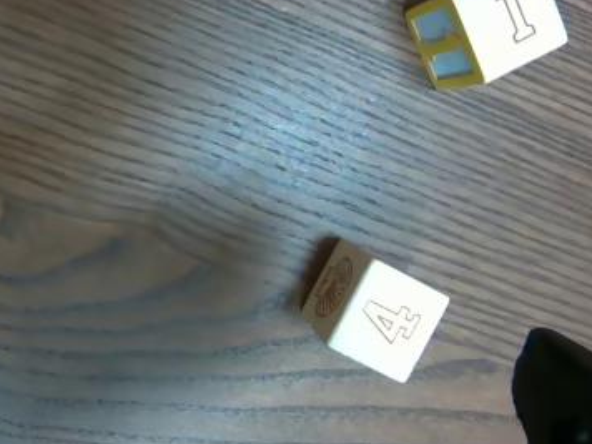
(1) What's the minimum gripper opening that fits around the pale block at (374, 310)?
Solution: Approximately 3.8 cm.
